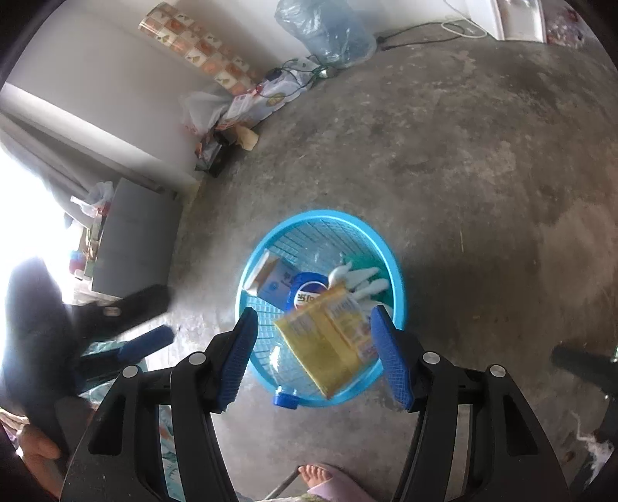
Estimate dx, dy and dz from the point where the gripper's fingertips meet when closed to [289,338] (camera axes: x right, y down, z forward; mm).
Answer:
(-24, 42, 87)

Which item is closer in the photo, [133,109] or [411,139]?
[411,139]

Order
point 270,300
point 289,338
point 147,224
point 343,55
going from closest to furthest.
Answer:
point 289,338
point 270,300
point 343,55
point 147,224

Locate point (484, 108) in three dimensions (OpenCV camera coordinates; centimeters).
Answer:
(46.7, -40.2, 43.4)

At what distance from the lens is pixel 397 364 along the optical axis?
8.6cm

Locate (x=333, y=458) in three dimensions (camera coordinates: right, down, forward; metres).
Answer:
(0.048, 0.486, 0.414)

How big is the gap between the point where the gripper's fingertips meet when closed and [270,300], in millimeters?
245

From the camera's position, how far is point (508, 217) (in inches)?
14.42

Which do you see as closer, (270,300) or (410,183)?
(270,300)

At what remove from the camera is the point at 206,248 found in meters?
0.890

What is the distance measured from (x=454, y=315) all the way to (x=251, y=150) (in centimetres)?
93.3

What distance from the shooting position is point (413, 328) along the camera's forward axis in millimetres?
423

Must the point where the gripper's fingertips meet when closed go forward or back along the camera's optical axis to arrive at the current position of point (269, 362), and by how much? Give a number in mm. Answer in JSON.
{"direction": "forward", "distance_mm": 201}

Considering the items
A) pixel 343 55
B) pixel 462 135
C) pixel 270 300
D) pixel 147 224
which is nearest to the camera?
pixel 270 300

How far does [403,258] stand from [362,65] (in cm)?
81.8

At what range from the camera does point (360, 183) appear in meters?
0.578

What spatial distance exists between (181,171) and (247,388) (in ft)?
3.414

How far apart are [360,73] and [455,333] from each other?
3.010 feet

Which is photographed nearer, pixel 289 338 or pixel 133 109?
pixel 289 338

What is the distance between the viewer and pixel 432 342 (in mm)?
394

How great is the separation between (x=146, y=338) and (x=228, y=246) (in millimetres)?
683

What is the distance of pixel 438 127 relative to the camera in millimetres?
500

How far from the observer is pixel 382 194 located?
0.538 meters

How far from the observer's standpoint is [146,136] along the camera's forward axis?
2.741 ft

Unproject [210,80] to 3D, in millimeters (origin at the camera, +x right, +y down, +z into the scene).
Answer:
(-588, -989, 993)

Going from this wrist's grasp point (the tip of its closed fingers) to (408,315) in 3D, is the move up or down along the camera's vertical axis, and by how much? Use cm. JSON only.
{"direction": "down", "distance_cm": 8.2}

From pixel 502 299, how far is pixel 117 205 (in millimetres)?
1424
